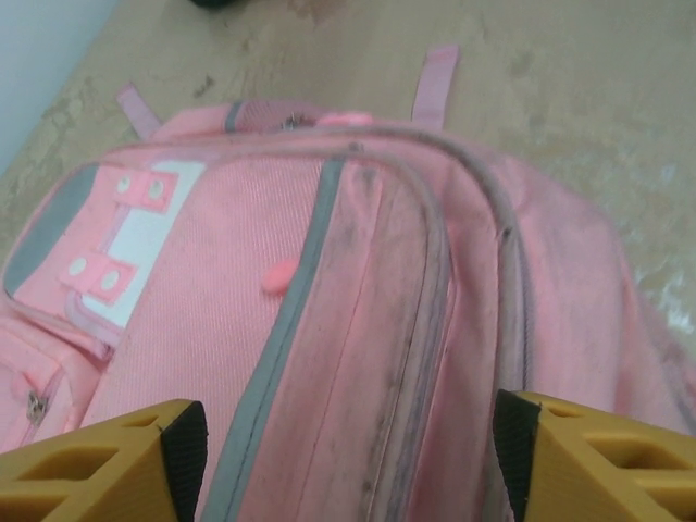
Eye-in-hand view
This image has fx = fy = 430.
Which way to the grey strip at (69, 200) from the tool tip, left or right?
left
What is the lateral distance, with direction, from the gripper tips to the bag at (264, 274)? (in cm)
left 3.4 centimeters
would 40 centimeters of forward travel leave the gripper short of the grey strip at (69, 200)
no
In gripper-forward terms, how far away is the bag at (264, 274) from the tips? (in cm)
8.6 centimeters
